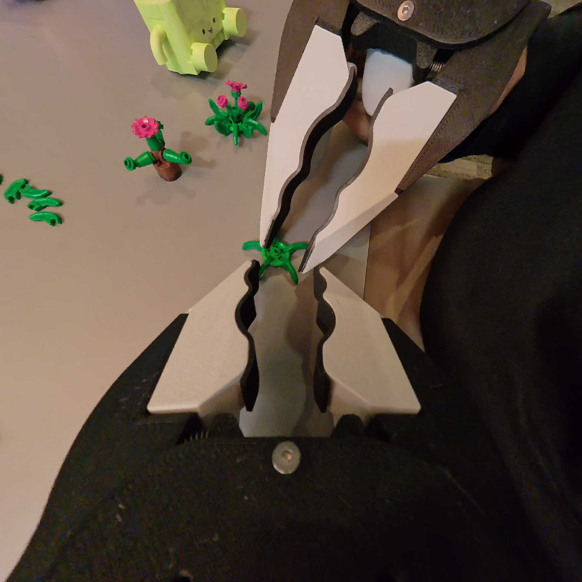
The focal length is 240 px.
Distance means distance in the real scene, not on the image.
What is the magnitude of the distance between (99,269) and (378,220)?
0.632 feet

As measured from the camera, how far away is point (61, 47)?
0.674 ft

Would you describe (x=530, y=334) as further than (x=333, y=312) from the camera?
Yes

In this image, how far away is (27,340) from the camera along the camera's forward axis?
142 mm

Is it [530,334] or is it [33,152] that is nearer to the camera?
[530,334]

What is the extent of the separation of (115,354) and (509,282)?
0.229m

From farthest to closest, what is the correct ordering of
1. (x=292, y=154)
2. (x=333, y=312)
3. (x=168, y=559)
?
1. (x=292, y=154)
2. (x=333, y=312)
3. (x=168, y=559)

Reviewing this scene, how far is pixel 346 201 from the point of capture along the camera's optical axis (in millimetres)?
120

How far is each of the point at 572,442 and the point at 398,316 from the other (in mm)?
94

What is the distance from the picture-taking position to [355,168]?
18.9cm

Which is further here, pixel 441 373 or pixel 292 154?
pixel 292 154

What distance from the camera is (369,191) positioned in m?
0.116

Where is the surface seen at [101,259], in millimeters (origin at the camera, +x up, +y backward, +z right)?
(20, -158, -123)

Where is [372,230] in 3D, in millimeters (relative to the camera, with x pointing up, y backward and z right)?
(44, -178, 60)

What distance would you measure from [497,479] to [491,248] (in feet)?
0.442

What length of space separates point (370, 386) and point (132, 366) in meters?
0.071

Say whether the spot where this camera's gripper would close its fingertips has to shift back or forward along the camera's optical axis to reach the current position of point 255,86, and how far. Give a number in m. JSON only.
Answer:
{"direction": "forward", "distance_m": 0.053}

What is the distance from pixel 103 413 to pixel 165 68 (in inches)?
10.55

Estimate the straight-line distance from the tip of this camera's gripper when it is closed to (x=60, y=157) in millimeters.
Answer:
188

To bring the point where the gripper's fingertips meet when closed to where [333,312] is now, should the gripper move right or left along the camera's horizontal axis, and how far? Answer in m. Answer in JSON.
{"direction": "right", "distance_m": 0.017}

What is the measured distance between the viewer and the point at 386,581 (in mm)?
37

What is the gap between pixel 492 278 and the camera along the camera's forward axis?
0.139 m

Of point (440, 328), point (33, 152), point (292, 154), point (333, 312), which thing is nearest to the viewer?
point (333, 312)

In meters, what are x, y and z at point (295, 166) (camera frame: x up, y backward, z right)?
(0.063, -0.123, 0.002)

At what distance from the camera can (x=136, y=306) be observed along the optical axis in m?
0.151

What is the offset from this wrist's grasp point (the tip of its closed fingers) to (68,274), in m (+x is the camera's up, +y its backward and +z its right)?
(-0.004, -0.001, -0.140)

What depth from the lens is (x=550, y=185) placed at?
137 mm
